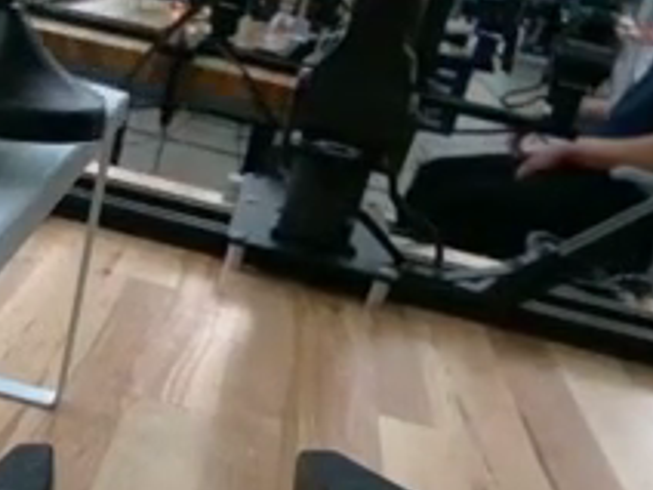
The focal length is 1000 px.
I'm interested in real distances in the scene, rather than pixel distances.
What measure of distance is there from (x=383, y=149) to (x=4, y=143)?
45.8 centimetres

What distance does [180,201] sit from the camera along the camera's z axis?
84.6 cm

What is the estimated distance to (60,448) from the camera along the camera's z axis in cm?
45.0

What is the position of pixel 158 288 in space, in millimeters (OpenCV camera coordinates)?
(-118, 30, 690)

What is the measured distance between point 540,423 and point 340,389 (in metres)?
0.133

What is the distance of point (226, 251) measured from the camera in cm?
79.3

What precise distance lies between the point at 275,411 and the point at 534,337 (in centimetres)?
31.7

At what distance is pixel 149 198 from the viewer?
0.842 meters

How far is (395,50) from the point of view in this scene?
715 mm

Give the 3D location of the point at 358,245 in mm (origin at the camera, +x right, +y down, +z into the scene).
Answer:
(22, 1, 844)

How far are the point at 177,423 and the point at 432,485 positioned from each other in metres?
0.137

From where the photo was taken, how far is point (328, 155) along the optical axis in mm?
769

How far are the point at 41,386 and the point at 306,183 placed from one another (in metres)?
0.327

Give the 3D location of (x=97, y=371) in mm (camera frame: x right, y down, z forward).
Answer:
(-127, 70, 540)

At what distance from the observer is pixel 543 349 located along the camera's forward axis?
2.633ft

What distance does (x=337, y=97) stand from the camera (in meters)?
0.740

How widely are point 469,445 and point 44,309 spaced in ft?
0.864

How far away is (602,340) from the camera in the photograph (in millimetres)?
842
